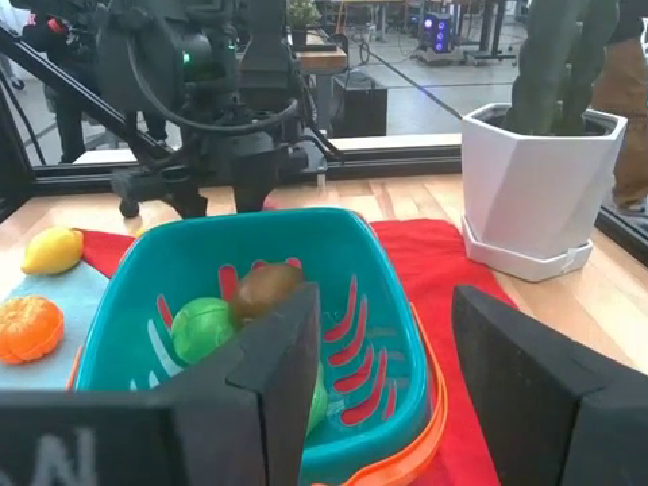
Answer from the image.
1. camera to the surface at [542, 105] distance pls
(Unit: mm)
That's 369mm.
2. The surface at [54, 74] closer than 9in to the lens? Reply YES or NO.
NO
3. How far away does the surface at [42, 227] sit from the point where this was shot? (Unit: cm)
Depth: 54.6cm.
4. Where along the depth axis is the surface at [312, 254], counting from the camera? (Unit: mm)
I'd say 364mm.
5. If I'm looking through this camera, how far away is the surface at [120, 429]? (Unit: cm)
Close to 3.5cm.
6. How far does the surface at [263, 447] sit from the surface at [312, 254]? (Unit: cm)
Somewhere around 29.8cm.
